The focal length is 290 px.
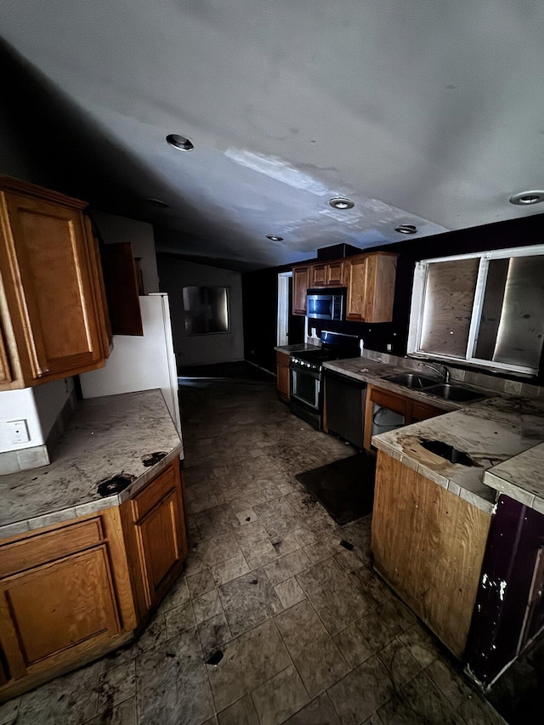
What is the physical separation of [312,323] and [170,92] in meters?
3.60

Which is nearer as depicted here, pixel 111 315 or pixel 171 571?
pixel 171 571

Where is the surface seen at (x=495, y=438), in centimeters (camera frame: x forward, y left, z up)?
(154, -120, -41)

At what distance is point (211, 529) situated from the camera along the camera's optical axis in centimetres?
214

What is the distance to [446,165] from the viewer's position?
4.77 feet

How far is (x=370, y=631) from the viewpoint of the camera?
4.82 ft

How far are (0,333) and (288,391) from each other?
3585 millimetres

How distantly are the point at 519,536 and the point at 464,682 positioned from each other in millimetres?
815

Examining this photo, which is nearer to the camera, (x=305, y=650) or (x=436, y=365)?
(x=305, y=650)

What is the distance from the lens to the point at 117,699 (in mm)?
1221

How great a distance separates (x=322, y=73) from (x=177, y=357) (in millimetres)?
6559

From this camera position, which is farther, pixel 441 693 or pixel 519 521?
pixel 441 693

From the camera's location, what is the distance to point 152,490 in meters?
1.42

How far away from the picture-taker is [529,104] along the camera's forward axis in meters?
1.01

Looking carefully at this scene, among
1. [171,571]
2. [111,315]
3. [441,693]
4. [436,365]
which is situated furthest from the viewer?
[436,365]

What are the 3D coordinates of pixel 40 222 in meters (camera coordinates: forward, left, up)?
(1.20, 0.96, 0.58)

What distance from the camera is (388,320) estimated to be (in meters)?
3.23

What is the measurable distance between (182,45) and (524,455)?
2.00 m

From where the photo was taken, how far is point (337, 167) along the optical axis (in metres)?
1.64

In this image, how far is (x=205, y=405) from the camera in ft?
15.2

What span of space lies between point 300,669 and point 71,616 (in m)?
1.05

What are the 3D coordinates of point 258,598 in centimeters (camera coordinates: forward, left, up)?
(164, 7, -134)

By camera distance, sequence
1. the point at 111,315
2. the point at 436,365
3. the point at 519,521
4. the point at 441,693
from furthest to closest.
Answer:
the point at 436,365 > the point at 111,315 > the point at 441,693 > the point at 519,521
